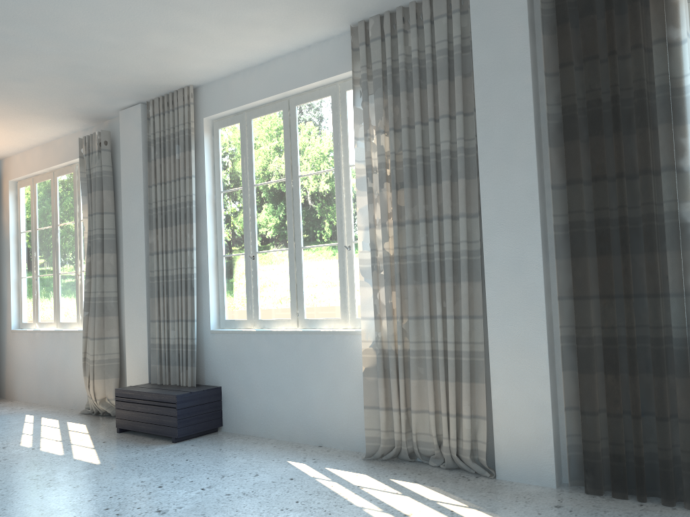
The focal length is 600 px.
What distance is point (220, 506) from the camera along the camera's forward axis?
347 centimetres

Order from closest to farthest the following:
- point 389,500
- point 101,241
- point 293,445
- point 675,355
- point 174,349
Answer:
point 675,355
point 389,500
point 293,445
point 174,349
point 101,241

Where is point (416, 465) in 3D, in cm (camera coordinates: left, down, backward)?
(-49, 137, -411)

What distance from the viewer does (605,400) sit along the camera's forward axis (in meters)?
3.46

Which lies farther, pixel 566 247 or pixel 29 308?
pixel 29 308

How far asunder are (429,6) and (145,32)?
212cm

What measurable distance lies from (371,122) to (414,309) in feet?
4.68

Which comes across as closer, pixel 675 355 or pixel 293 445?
pixel 675 355

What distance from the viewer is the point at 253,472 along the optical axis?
4122 millimetres

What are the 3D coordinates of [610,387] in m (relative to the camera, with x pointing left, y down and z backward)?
(-1.48, 0.68, -3.33)

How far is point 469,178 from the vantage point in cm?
396

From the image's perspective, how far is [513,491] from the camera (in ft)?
11.5

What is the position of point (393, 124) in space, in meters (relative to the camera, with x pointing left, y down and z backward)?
(-0.34, -1.01, -4.27)

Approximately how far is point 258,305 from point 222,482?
69.2 inches

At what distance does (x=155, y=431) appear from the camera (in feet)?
17.1

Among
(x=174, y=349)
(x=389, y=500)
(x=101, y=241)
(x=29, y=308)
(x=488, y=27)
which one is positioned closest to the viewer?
(x=389, y=500)

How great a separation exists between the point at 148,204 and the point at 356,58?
2671 mm

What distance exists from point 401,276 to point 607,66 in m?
1.84

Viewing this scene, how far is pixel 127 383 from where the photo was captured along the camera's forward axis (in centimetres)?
612

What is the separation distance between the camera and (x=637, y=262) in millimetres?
3371

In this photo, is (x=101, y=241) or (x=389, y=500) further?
(x=101, y=241)

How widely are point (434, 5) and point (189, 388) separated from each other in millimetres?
3762

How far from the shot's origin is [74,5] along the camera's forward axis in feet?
13.2
